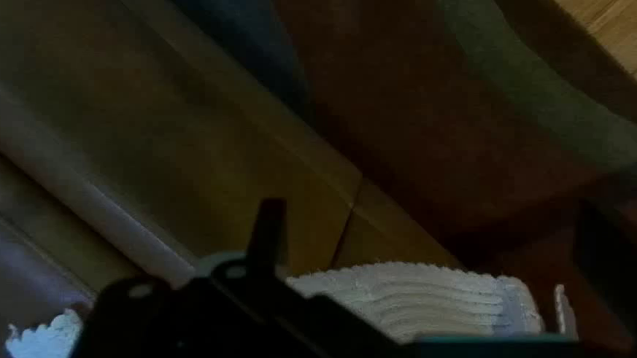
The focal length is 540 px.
### Find the distance between the spot at pixel (359, 92) and the camera.
A: 699 millimetres B: 1144 millimetres
B

### Where along the depth axis is the spot at pixel (587, 196), counting from the camera?
A: 1648 millimetres B: 1119 millimetres C: 2428 millimetres D: 3576 millimetres
B

### Pick the farther one: the spot at pixel (148, 192) or the spot at pixel (405, 112).
A: the spot at pixel (148, 192) B: the spot at pixel (405, 112)
B

### Does the spot at pixel (609, 179) sit beyond the 2000 millimetres mark from the camera?
A: No B: Yes
A

### how far away is the spot at pixel (359, 92) from the spot at pixel (405, 112)
A: 399 millimetres B: 207 millimetres C: 107 millimetres
C

### Would the spot at pixel (408, 83) be farther from the viewpoint than the spot at pixel (193, 136)?
A: Yes B: No
A

### Tell me the distance between the spot at pixel (609, 179) and the spot at pixel (587, 196).
A: 57 millimetres B: 32 millimetres
A

### Please compute the straight-line distance between the spot at pixel (408, 83) and the spot at pixel (193, 136).
A: 274 millimetres B: 580 millimetres
B

